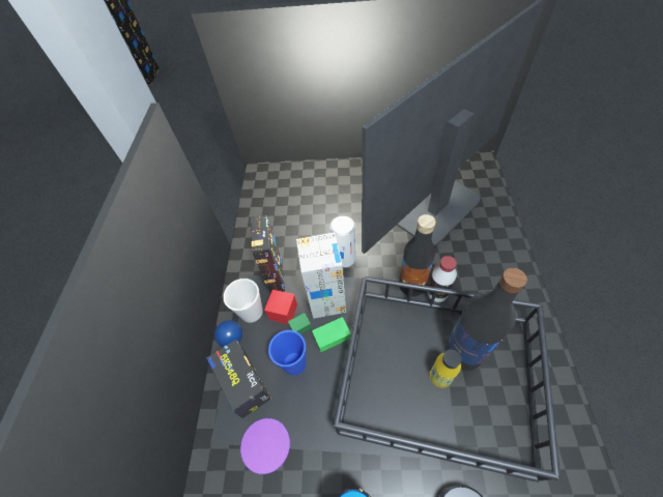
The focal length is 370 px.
1. Q: distance between the box at (322,274) and the bottle at (442,276)? Round it. Tell me briefly.
Just about 0.25 m.
2. Q: distance between the surface at (457,359) and the surface at (442,25)? Round it. Tell me briefly.
Just about 0.69 m.
3. Q: distance between the surface at (378,233) and the cube at (281,307)? Round it. Tell me briefly.
Just about 0.26 m.
4. Q: distance between the surface at (532,86) and the surface at (111,409)? Round it. Tell me briefly.
Just about 2.78 m.
5. Q: distance between the surface at (539,474) and the surface at (375,303)? Round it. Tell me briefly.
Just about 0.40 m.
